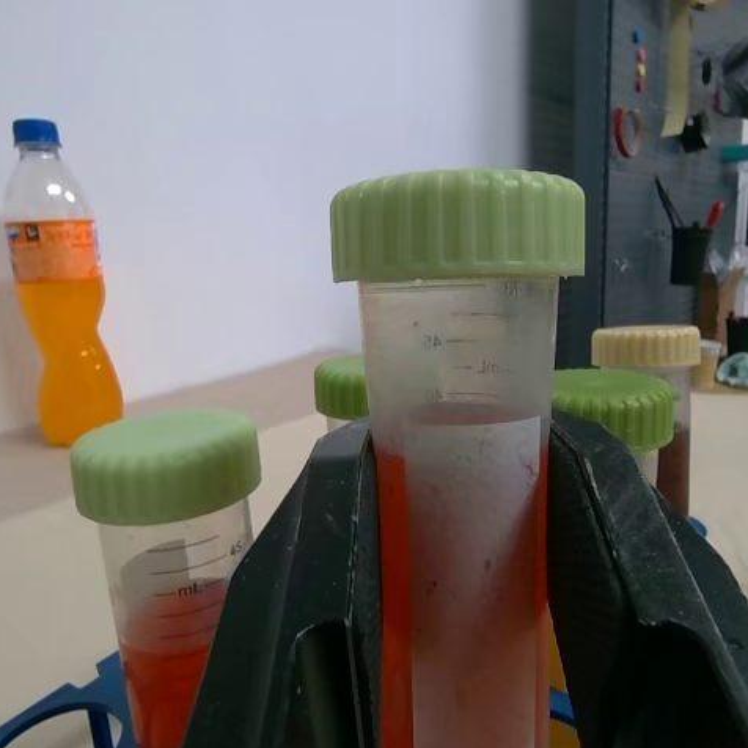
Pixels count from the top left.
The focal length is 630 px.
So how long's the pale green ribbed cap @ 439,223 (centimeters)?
It's 3.2 centimeters long.
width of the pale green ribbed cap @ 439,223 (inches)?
Probably around 0.5 inches.
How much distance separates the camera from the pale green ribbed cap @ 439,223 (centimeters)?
7.1 centimeters from the camera.
